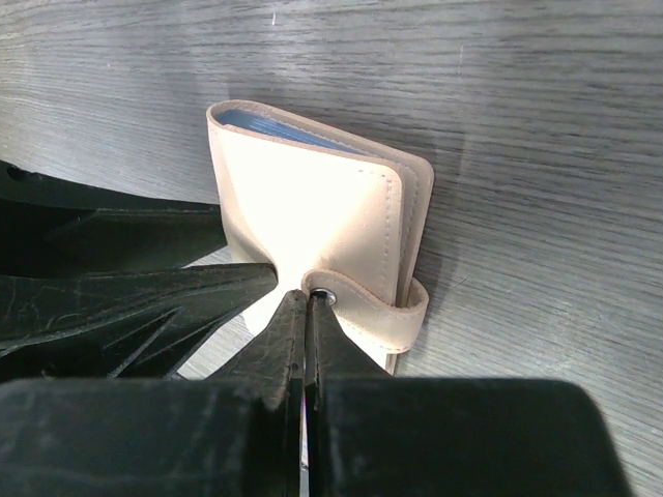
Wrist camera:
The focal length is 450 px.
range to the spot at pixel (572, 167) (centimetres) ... 10.0
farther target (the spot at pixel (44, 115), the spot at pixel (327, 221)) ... spot at pixel (44, 115)
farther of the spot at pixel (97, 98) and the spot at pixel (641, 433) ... spot at pixel (97, 98)
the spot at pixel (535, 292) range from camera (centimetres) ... 12.2
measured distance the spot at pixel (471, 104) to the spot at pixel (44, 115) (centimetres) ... 27.0
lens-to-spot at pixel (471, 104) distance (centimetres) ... 10.7
